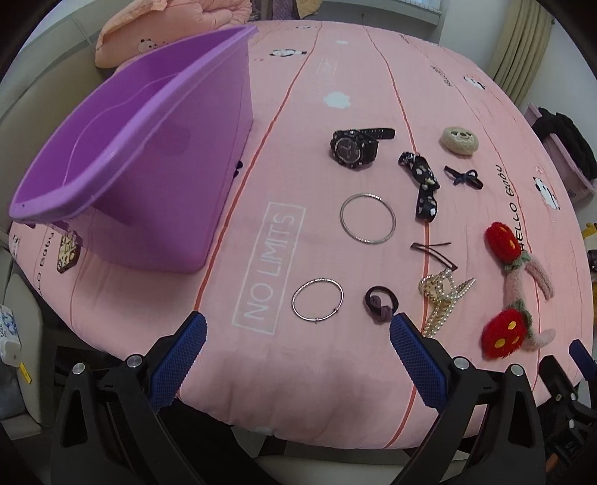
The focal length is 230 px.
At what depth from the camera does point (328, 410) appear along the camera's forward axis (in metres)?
0.181

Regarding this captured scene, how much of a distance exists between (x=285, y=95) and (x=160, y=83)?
10.25 inches

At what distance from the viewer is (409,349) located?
0.087 meters

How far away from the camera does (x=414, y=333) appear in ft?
0.288

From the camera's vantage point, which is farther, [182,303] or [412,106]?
[412,106]

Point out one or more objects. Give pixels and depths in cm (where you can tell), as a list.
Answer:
- watch [353,147]: 28.1 cm
- ribbon [422,179]: 27.5 cm
- bin [157,179]: 12.8 cm
- small bangle [317,299]
- bed [306,377]: 19.6 cm
- large bangle [366,218]

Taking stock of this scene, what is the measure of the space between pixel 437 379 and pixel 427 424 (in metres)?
0.198

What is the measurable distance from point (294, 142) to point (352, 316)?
267mm

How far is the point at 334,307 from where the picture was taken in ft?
0.736

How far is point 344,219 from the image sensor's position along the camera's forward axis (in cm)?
27.0

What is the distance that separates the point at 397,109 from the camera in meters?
0.382

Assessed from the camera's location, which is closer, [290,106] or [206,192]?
[206,192]

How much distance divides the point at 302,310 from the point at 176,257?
0.448 feet

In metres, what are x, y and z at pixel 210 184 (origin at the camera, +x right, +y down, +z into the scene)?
(-0.095, -0.071, 0.227)

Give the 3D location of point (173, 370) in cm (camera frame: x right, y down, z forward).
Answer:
(-5.0, 4.8, 7.2)

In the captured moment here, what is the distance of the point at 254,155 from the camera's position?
320 millimetres

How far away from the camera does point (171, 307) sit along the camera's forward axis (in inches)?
8.84

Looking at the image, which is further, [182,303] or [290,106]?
[290,106]
